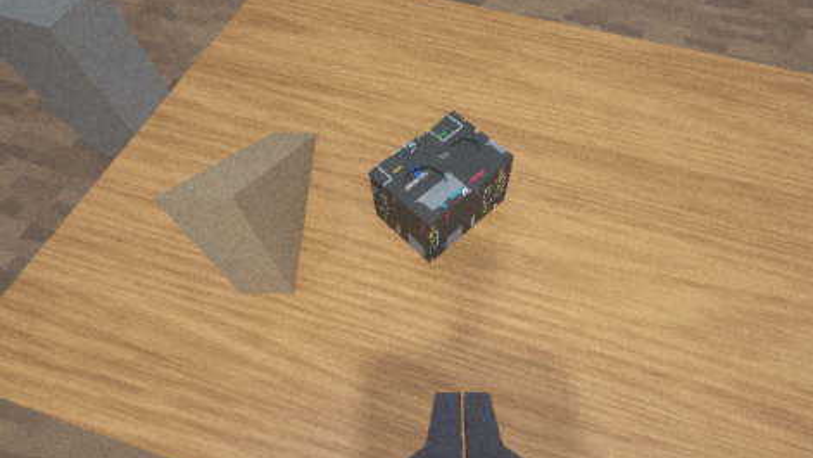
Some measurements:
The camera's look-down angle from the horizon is 58°.
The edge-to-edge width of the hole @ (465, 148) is 0.9 in.
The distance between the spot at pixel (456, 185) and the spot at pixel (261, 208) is 5.4 in.
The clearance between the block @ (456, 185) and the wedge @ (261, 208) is 2.4 in.
